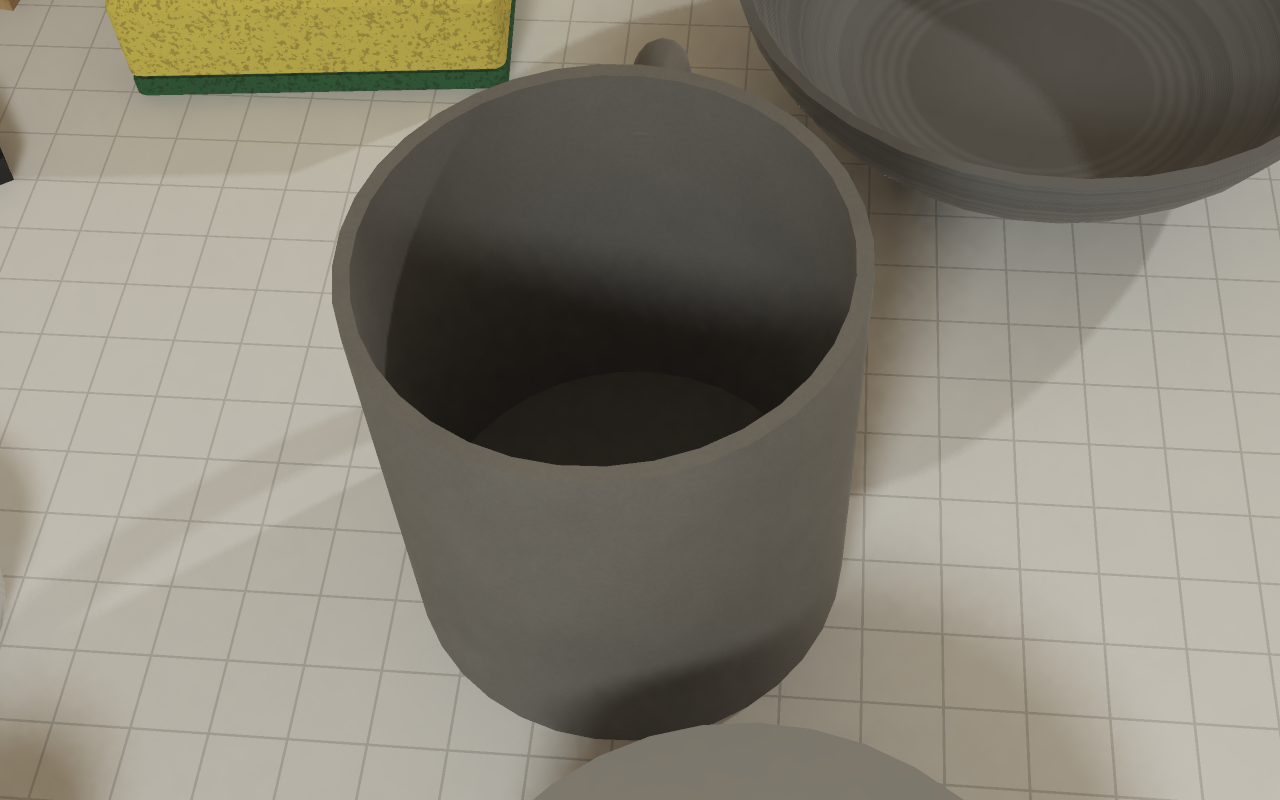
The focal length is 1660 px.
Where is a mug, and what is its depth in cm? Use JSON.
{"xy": [612, 344], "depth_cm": 37.1}
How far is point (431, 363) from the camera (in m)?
0.34
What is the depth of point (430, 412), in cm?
34.4
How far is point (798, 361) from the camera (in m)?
0.34
